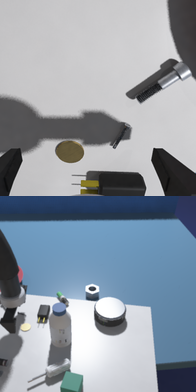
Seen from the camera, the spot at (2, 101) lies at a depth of 0.14 m.
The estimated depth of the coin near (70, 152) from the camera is 0.17 m.
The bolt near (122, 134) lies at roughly 0.16 m from the camera.
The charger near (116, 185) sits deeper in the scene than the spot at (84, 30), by 0.05 m.
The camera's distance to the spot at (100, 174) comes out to 0.18 m.
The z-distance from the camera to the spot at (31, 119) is 0.15 m.
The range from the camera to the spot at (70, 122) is 0.16 m.
